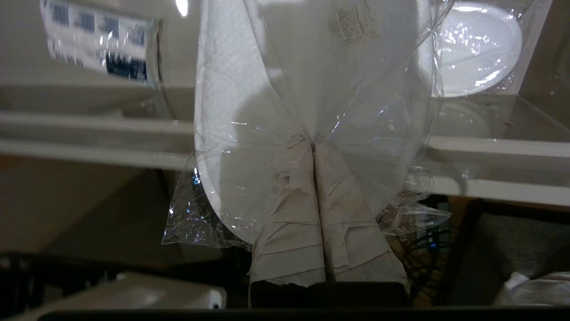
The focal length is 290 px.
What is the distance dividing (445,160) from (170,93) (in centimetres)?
44.4

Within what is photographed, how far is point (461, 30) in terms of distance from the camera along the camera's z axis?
0.349m

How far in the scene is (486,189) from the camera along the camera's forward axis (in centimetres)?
27.0

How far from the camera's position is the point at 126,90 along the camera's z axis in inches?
20.59

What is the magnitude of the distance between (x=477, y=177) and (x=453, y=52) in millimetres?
177

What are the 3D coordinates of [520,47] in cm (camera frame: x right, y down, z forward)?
(29.4, -14.2, 35.8)

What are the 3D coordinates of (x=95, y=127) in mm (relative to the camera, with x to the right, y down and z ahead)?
(-249, -44, 370)

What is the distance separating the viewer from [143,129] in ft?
1.172

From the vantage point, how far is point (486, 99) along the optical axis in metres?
0.407

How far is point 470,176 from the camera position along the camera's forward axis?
283 millimetres

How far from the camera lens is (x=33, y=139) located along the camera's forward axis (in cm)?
37.7

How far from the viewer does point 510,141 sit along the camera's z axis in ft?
0.981

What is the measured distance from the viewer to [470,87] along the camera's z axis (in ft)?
1.251

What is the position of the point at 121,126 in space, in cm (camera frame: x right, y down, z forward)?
(-21.2, -4.4, 36.3)
